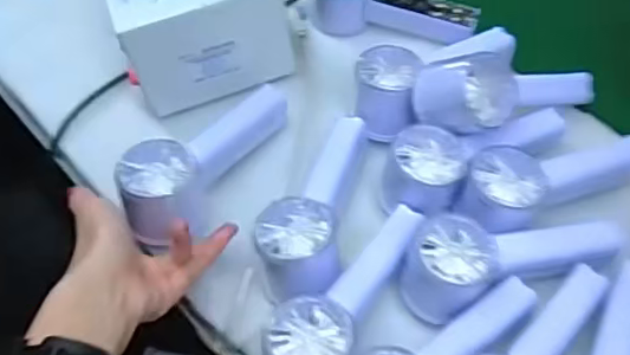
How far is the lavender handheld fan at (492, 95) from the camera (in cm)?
51.9
